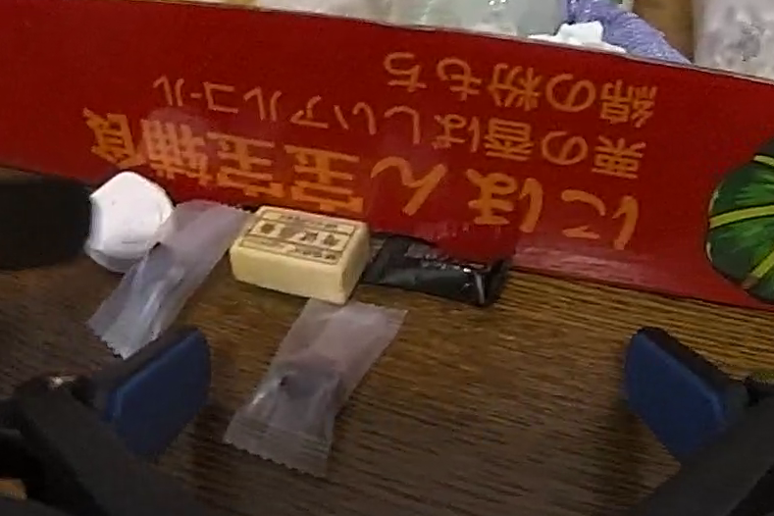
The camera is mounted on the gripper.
(1) Find a white wrapped candy and give the pixel.
Solution: (131, 219)
(2) Find the cardboard box. Give the pixel, then the depth in m.
Solution: (519, 182), 0.170 metres
(3) I want to know how far the dark wrapper is from the camera. Answer in m. Digits only.
Solution: 0.184
(4) Can you estimate how wide the cream-coloured bar actually is, in m? Digits only.
Solution: 0.022
